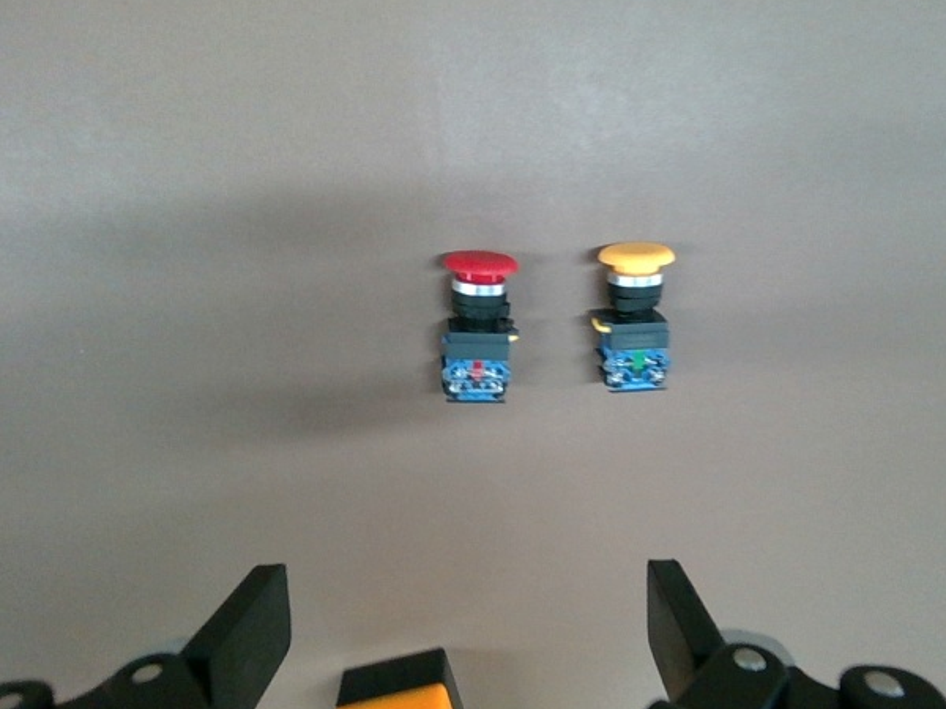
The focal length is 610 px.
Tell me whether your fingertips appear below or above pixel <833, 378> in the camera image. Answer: below
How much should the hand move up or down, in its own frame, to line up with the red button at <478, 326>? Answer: up: 53 millimetres
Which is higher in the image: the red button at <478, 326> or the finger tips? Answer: the red button at <478, 326>
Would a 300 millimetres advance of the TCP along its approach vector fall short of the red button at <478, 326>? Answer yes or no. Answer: no
